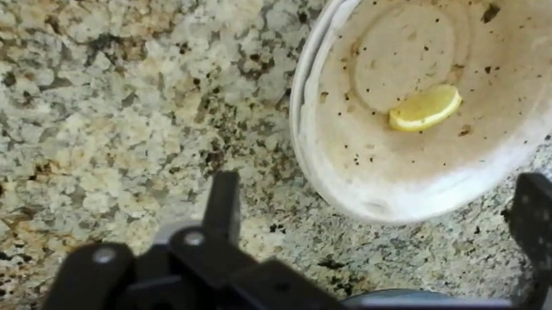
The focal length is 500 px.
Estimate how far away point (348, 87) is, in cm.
36.0
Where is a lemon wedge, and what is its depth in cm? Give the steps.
Location: (425, 107)
Endpoints: (389, 125), (459, 94)
Span in pixels = √((459 − 389)² + (125 − 94)²) = 77 px
Real span ≈ 5.7 cm
Depth = focal length × real span ÷ span in pixels = 500 × 5.7 ÷ 77 = 37.0 cm
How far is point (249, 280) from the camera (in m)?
0.093
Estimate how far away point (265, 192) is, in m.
0.393
